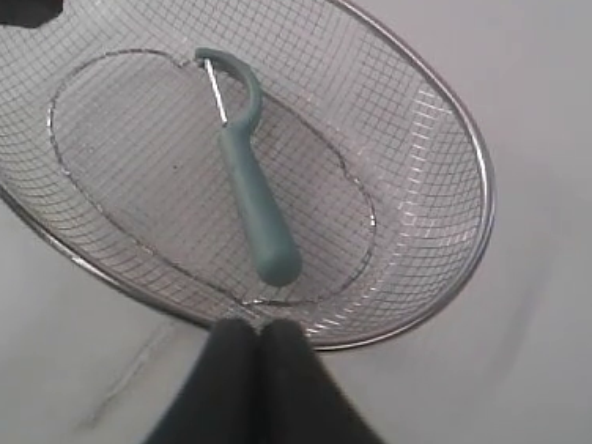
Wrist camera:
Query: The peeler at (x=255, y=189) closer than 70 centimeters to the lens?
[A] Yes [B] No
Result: A
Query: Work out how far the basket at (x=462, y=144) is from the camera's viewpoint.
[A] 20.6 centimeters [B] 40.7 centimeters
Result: B
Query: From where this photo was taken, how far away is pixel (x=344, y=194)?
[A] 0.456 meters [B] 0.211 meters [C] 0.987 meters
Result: A
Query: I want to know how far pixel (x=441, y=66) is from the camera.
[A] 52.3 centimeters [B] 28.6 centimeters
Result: A
